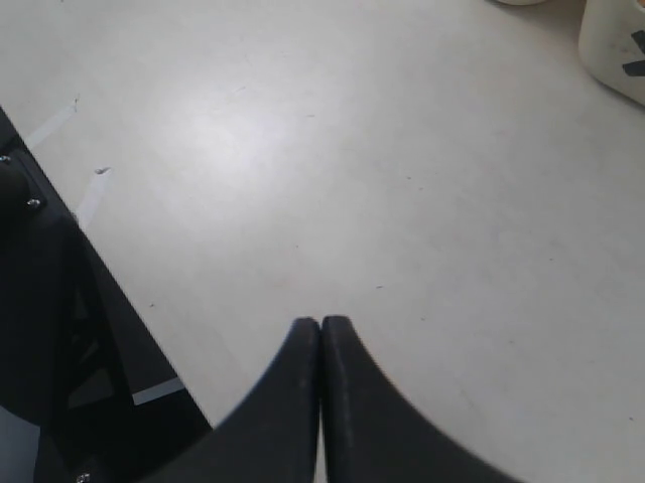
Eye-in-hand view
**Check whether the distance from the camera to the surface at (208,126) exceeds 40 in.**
no

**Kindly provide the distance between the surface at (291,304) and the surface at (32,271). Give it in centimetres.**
25.4 cm

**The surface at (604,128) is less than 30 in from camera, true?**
yes

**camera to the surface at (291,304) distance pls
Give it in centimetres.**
39.7 cm

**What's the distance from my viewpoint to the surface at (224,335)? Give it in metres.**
0.401 m

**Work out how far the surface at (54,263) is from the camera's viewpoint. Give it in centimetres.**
46.7 cm

